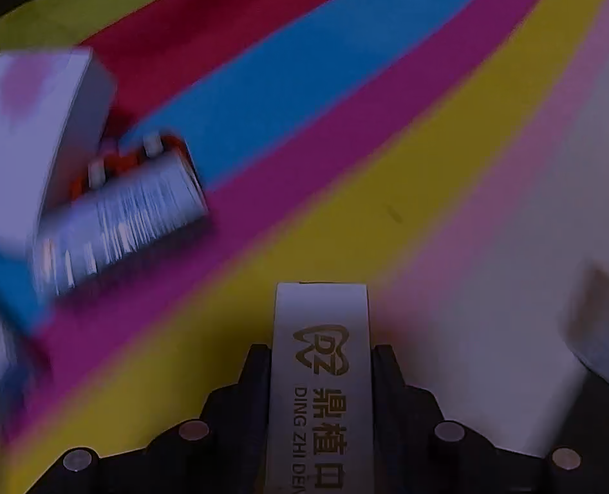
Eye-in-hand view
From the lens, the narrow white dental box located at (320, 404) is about 4.2 inches away.
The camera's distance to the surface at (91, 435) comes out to 4.5 inches.
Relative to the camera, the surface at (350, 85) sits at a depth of 7.7 inches.
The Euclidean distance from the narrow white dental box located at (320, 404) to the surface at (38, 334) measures 4.6 inches.
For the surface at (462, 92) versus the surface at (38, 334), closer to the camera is the surface at (38, 334).
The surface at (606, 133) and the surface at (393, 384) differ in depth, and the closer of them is the surface at (393, 384).
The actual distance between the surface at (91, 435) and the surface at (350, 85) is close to 7.8 inches.
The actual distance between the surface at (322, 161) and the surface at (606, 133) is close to 6.8 inches.
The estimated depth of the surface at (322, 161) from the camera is 6.7 inches.
